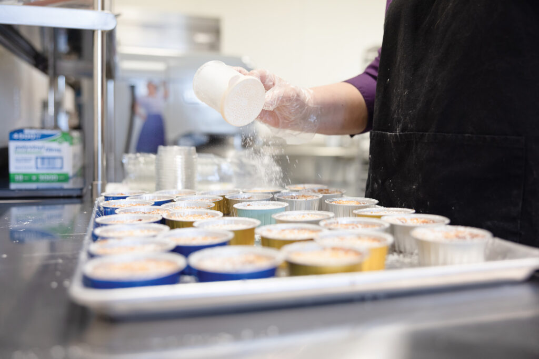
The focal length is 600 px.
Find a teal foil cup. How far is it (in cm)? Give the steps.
Location: (261, 210)
Endpoints: (236, 210), (286, 209)
Apparent size = sqrt((286 - 236)^2 + (210 - 209)^2) = 50 px
Real size: about 6.8 cm
Depth = focal length * real size / apparent size = 600 * 6.8 / 50 = 81.6 cm
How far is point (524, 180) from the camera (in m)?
0.763
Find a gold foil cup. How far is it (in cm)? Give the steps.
Location: (322, 267)
Endpoints: (286, 258), (362, 262)
Apparent size = sqrt((362 - 286)^2 + (262 - 258)^2) = 76 px
Real size: about 7.7 cm
Depth = focal length * real size / apparent size = 600 * 7.7 / 76 = 60.8 cm
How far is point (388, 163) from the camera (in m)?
0.921
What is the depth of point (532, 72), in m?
0.762
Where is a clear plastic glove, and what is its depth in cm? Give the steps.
Location: (287, 108)
Endpoints: (240, 67), (310, 138)
Apparent size = sqrt((310 - 240)^2 + (138 - 67)^2) = 100 px
Real size: about 16.7 cm
Depth = focal length * real size / apparent size = 600 * 16.7 / 100 = 100.2 cm
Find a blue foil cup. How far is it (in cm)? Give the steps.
Location: (133, 277)
Endpoints: (82, 275), (185, 267)
Apparent size = sqrt((185 - 82)^2 + (275 - 267)^2) = 103 px
Real size: about 9.8 cm
Depth = focal length * real size / apparent size = 600 * 9.8 / 103 = 57.1 cm
